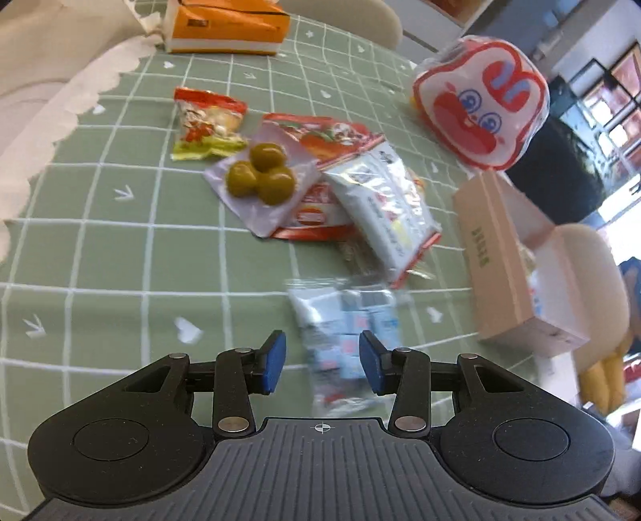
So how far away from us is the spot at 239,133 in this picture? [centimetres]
about 24.6 cm
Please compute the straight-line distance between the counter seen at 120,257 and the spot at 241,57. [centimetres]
about 31.0 cm
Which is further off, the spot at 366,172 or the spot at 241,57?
the spot at 241,57
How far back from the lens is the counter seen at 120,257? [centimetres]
about 15.7 cm
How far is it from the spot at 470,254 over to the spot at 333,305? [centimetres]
about 20.3 cm
